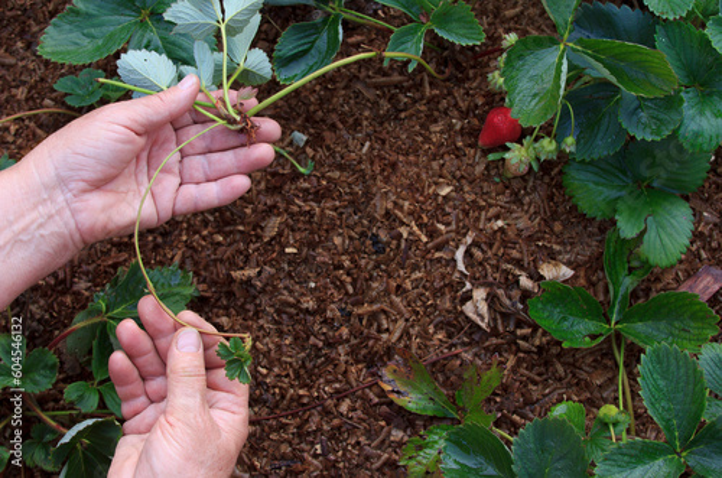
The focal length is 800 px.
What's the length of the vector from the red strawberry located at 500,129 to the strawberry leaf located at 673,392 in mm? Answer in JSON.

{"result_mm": 229}

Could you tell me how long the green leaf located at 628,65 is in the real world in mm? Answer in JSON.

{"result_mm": 75}

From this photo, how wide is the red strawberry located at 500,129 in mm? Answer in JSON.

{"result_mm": 28}

